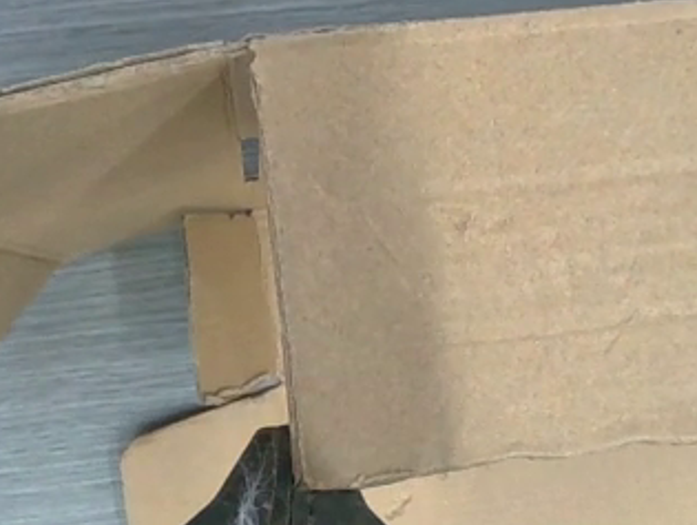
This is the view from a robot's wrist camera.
At what distance from the camera does the back wall at (627,233) appear, in cm? Round it. Tell me briefly.
=> I'd say 11cm.
Guess how far the surface at (516,85) is from the lens. I need it in cm. Round it. Tell me briefly.
=> The camera is 11cm from the surface at (516,85).
What depth does the camera see the surface at (412,145) at, in cm? Round it. Tell me briefly.
=> It's about 11cm away.
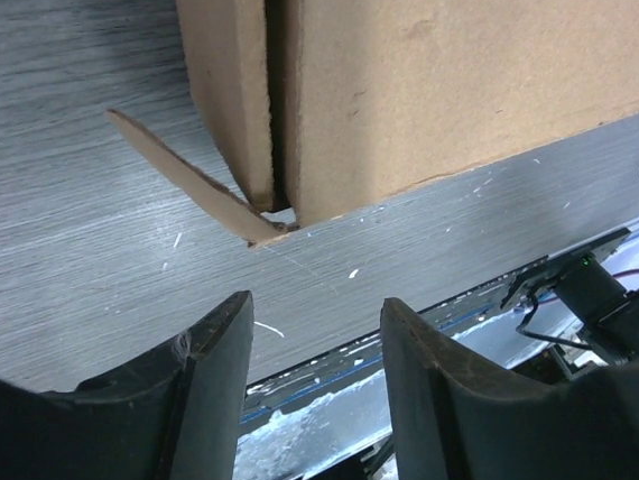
At what distance from the camera does the bench at (62,256) appear, in cm? Round it. Tell me briefly.
=> I'd say 17cm.
Guess how far the surface at (299,400) is from the lens. I need it in cm. Round it. Tell me briefly.
=> The camera is 44cm from the surface at (299,400).
What depth does the camera see the surface at (119,431) at, in cm? Round it. Tell me briefly.
=> It's about 5cm away.
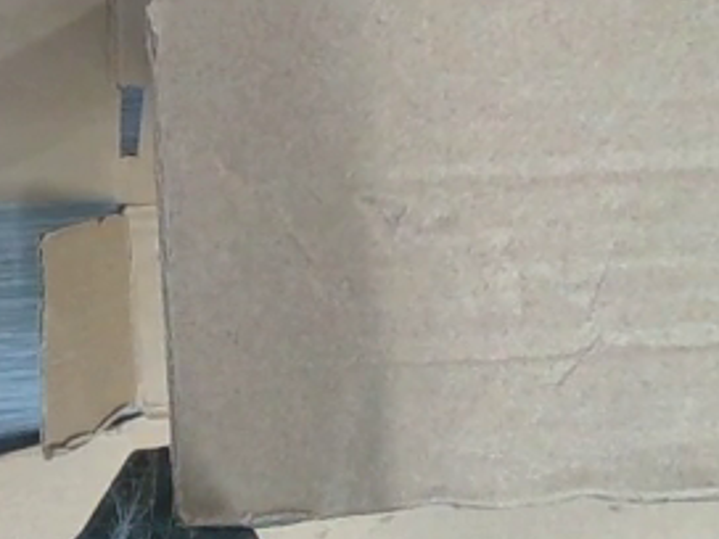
At what distance from the camera does the raised wall at (545,239) appear, in cm? Round it. Tell me briefly.
=> I'd say 12cm.
Guess how far the surface at (204,54) is from the lens. I need it in cm. Round it. Tell me briefly.
=> The camera is 11cm from the surface at (204,54).
What depth does the camera see the surface at (281,503) at, in cm? Round it. Tell me briefly.
=> It's about 11cm away.
